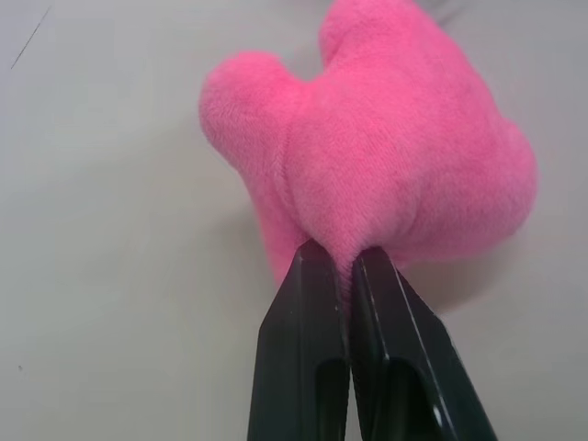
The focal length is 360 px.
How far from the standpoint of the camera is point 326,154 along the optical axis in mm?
85

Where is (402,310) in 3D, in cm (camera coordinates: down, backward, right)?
(1.6, -6.6, 2.0)

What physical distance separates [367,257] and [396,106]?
0.040 metres

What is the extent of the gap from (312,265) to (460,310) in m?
0.081

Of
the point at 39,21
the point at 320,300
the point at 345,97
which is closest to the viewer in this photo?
the point at 320,300

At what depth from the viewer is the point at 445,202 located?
9.1 cm

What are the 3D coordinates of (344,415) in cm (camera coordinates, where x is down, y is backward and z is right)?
(3.4, -6.2, 0.9)

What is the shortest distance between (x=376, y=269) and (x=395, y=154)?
0.028m

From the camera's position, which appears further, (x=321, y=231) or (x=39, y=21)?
(x=39, y=21)

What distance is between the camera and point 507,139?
10.4 cm

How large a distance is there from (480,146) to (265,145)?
58mm

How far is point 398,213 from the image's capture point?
83mm

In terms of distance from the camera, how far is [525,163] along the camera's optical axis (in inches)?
4.10

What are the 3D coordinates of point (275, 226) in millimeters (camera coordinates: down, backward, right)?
(1, -106, -5)

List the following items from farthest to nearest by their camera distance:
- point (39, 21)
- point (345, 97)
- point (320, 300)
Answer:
point (39, 21) > point (345, 97) > point (320, 300)

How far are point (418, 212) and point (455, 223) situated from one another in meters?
0.015

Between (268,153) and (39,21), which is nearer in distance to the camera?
(268,153)

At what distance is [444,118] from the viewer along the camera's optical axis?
0.092 meters

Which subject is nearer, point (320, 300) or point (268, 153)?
point (320, 300)

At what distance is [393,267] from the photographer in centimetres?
7.2

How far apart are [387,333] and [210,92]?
80 mm

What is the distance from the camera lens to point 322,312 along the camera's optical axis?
6.3 centimetres

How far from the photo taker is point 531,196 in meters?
0.104
